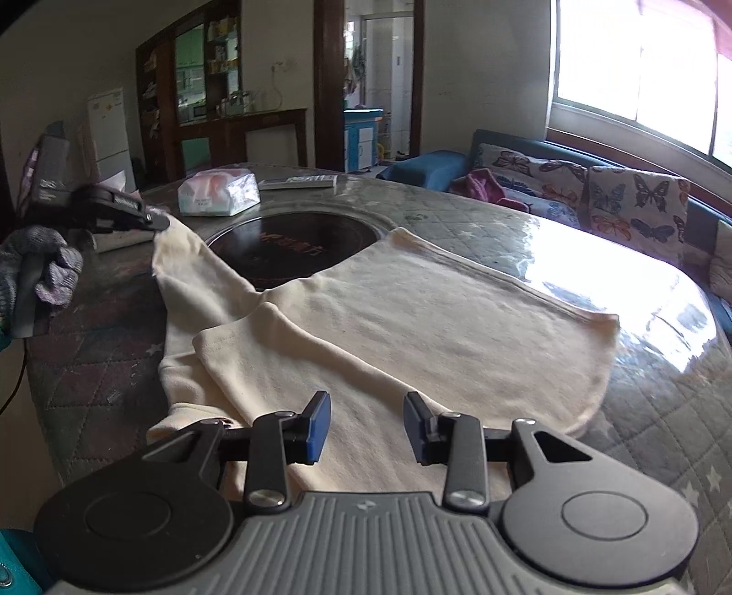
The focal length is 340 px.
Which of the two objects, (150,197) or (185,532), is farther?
(150,197)

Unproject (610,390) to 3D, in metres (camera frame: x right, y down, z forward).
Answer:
(0.196, 0.058, 0.218)

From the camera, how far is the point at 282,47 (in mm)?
1949

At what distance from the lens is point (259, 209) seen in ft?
1.732

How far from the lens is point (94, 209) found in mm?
263

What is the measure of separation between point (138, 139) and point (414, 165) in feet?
14.130

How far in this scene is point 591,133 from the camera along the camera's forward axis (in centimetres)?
176.0

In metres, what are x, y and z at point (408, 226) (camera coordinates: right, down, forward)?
(0.059, -0.127, 0.461)

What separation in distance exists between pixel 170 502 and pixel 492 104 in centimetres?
214.2

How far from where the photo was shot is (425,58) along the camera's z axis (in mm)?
1605

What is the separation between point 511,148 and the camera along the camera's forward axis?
1583mm

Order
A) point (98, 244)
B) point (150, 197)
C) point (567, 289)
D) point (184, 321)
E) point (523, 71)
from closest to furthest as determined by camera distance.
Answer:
point (184, 321)
point (567, 289)
point (98, 244)
point (150, 197)
point (523, 71)

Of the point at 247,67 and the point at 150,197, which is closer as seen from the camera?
the point at 150,197

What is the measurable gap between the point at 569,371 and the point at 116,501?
278mm

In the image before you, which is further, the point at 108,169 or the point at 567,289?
the point at 108,169

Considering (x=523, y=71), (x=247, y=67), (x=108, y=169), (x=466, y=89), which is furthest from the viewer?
(x=108, y=169)

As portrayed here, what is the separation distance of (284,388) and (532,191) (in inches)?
66.81

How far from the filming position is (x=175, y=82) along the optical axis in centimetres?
298.8

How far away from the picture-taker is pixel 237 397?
200 mm

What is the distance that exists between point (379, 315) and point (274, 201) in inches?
15.13

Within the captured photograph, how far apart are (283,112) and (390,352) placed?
2.461m

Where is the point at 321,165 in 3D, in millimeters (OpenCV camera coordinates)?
(-349, -1186, 2457)

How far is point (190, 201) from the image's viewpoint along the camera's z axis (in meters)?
0.491
